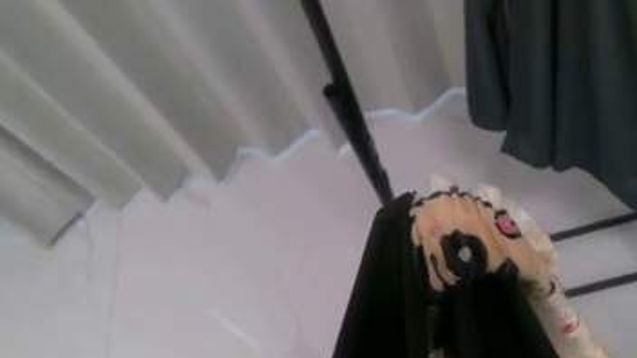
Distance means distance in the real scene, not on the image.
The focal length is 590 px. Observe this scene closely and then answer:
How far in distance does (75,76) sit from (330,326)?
82.6 centimetres

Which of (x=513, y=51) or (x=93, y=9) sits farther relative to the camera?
(x=93, y=9)

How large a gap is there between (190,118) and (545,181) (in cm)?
92.3

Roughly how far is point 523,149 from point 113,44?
36.22 inches

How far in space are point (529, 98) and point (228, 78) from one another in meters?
0.82

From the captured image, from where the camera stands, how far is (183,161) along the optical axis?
5.709 feet

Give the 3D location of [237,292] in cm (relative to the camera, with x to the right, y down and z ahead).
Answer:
(-20.5, 29.6, 153.2)

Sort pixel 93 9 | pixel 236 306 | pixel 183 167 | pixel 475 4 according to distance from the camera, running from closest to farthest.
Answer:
1. pixel 475 4
2. pixel 93 9
3. pixel 236 306
4. pixel 183 167

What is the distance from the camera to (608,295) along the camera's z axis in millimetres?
1209

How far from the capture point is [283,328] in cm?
143.3

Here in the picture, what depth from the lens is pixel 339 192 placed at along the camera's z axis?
5.242ft

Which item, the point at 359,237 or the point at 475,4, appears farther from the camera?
the point at 359,237

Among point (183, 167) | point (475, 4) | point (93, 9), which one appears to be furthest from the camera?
point (183, 167)

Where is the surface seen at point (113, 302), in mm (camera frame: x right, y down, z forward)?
(-558, 344, 1643)

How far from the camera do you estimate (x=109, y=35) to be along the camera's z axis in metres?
1.35

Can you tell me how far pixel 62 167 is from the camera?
1.64 m

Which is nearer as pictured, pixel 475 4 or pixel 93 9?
pixel 475 4

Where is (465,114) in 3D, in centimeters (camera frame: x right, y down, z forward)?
(40.5, -17.3, 159.5)

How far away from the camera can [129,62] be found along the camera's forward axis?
4.644 feet

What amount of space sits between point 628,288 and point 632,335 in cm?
10.6

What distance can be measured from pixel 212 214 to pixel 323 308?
1.517 ft

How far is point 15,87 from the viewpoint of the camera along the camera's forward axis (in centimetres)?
142.1

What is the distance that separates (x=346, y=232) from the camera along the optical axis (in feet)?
5.00
